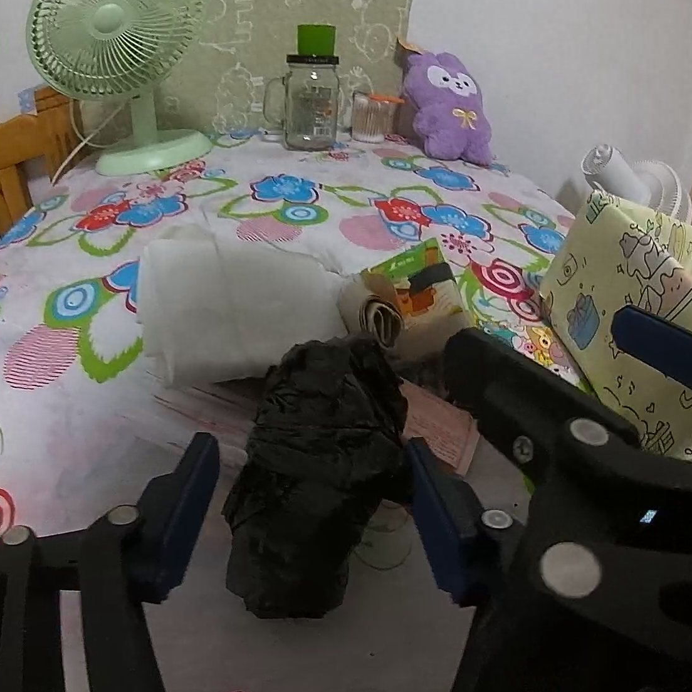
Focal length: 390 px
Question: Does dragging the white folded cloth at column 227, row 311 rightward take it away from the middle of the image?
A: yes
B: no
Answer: B: no

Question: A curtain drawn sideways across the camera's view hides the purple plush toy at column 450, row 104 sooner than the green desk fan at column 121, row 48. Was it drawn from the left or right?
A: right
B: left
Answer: A: right

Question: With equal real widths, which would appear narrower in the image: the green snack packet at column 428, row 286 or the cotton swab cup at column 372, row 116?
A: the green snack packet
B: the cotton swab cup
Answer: B: the cotton swab cup

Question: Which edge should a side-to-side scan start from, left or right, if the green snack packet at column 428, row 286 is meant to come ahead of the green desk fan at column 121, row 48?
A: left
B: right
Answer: B: right

